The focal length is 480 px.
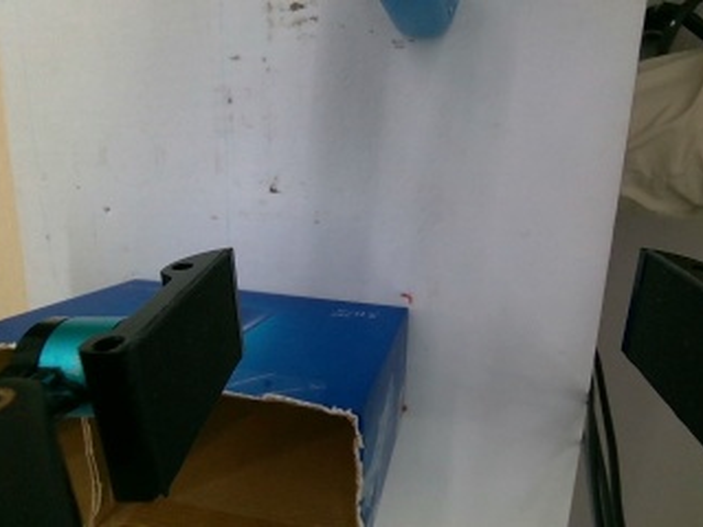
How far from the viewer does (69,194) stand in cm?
43.3

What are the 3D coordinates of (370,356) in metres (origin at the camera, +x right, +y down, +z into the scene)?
(0.012, 0.055, 0.283)

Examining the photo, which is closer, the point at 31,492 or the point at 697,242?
the point at 31,492

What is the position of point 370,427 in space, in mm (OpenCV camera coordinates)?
(10, 83, 242)

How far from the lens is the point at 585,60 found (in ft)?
1.01

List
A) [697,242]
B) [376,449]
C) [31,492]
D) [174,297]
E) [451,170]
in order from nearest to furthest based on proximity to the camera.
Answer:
[31,492] < [174,297] < [376,449] < [451,170] < [697,242]

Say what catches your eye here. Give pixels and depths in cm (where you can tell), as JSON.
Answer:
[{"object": "bottle", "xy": [420, 12]}, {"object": "box", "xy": [328, 339], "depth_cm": 30.7}]

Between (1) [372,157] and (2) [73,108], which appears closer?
(1) [372,157]

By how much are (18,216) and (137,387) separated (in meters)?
0.47

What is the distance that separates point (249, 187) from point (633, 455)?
1.08 meters

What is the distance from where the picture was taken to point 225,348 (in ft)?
0.33

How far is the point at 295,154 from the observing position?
1.221 feet

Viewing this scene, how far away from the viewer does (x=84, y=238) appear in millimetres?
437

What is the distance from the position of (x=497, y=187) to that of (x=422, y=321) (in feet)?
0.39

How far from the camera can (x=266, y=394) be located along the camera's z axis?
23.8 centimetres

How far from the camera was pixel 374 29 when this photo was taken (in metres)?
0.34

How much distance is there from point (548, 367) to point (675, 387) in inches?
11.43

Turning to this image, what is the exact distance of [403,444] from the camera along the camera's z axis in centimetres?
40.0
